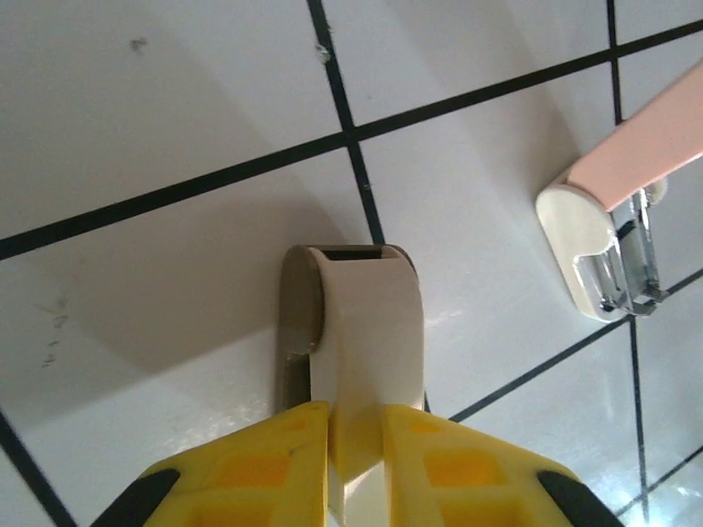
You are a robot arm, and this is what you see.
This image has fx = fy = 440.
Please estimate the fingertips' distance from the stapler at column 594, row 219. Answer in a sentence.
I'd put it at 8.9 centimetres.
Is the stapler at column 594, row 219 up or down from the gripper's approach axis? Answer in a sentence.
The gripper should go up.
